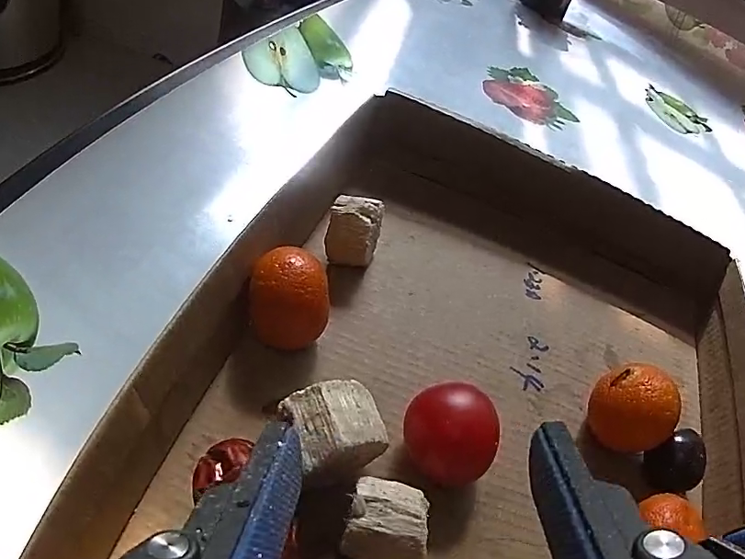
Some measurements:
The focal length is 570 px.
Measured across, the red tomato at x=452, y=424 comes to 1.2 in.
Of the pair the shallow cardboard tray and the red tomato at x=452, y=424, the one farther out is the shallow cardboard tray.
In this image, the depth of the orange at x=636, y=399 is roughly 7.3 in.
